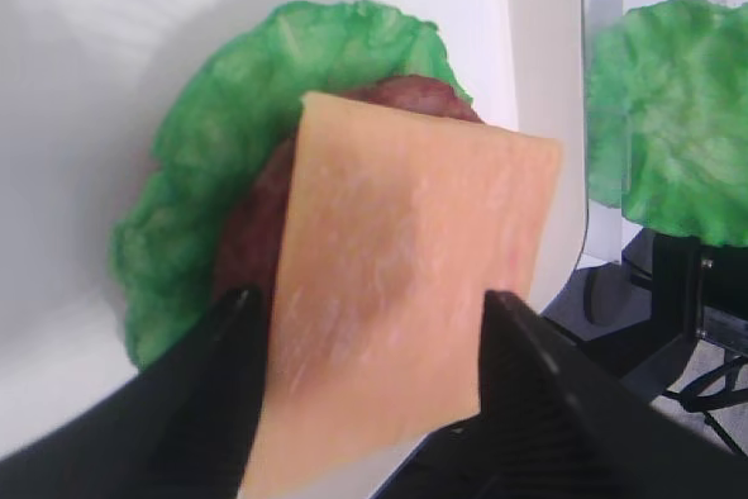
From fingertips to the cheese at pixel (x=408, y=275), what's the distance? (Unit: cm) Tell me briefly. Close to 1.9 cm.
